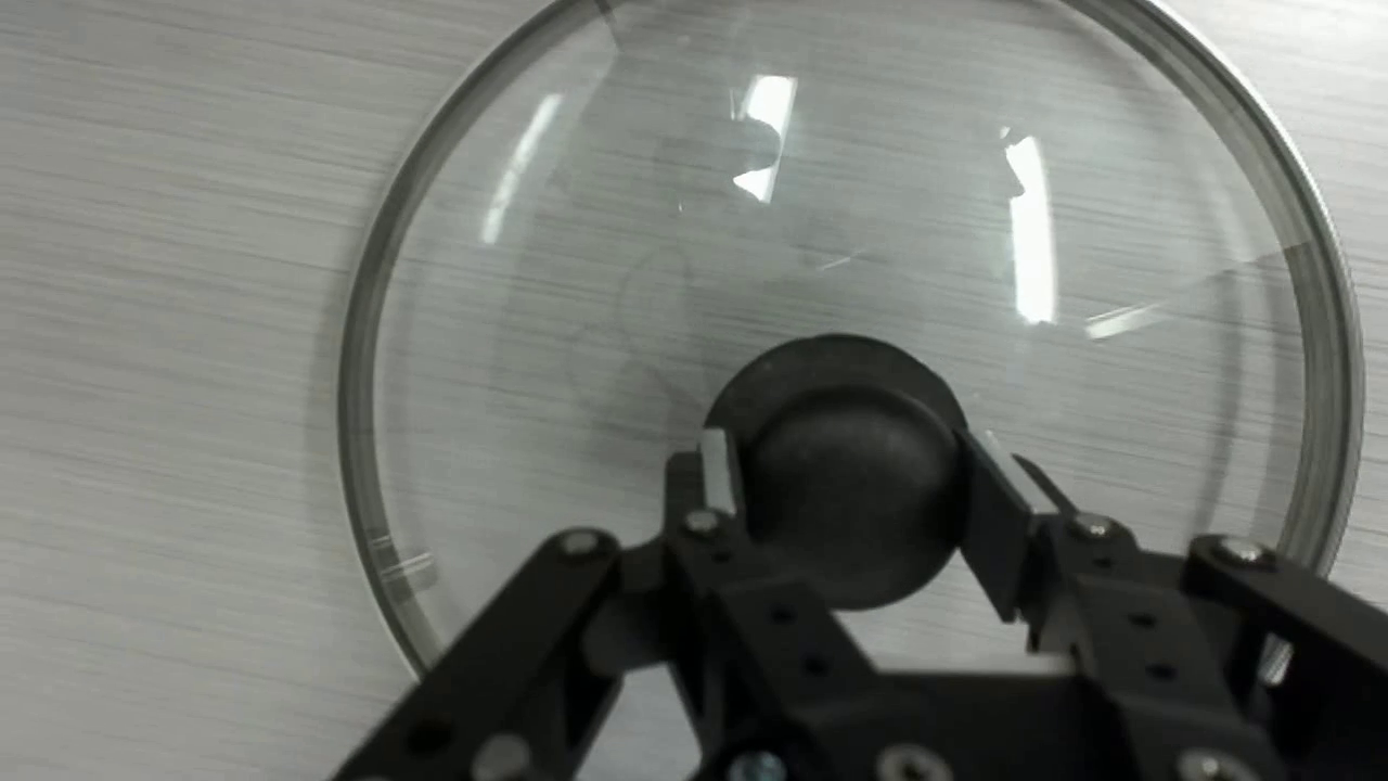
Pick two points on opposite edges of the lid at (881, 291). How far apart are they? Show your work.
True size: about 24.8 cm
Endpoints: (344, 350), (1336, 242)
Size in the image = sqrt((1336 - 344)^2 + (350 - 242)^2) = 998 px
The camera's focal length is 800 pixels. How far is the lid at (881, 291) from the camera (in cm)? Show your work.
Depth = focal length * true size / size in the image = 800 * 24.8 / 998 = 19.9 cm
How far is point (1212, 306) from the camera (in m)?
0.209
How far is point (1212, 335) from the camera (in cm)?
21.1
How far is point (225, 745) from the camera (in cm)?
26.9
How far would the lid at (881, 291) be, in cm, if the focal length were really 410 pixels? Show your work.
Depth = focal length * true size / size in the image = 410 * 24.8 / 998 = 10.2 cm
